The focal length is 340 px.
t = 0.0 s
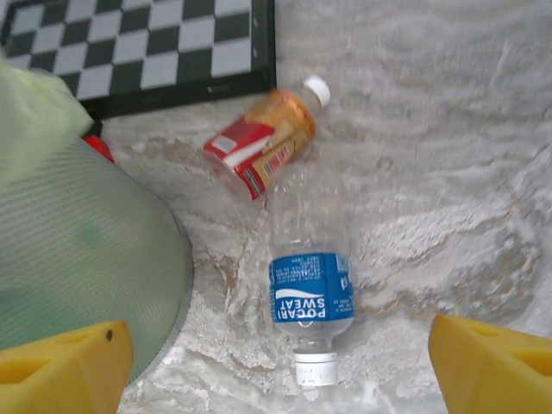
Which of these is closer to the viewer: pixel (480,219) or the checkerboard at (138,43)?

pixel (480,219)

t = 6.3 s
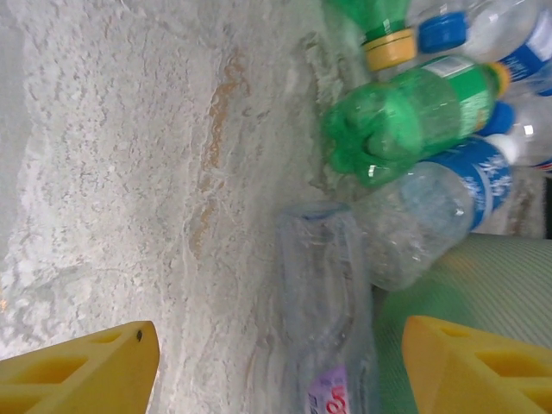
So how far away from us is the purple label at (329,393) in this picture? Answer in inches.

7.4 inches

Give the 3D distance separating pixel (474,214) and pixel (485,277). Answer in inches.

1.6 inches

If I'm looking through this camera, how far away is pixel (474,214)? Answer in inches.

8.7 inches

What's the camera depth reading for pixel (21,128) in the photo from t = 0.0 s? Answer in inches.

5.7 inches

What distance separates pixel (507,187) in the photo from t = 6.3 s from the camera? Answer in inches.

9.1 inches

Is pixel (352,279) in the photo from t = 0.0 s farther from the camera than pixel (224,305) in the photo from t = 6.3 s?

yes

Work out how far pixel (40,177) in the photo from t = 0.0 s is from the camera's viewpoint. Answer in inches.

6.1 inches

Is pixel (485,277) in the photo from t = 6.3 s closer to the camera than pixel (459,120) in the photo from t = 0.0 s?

yes

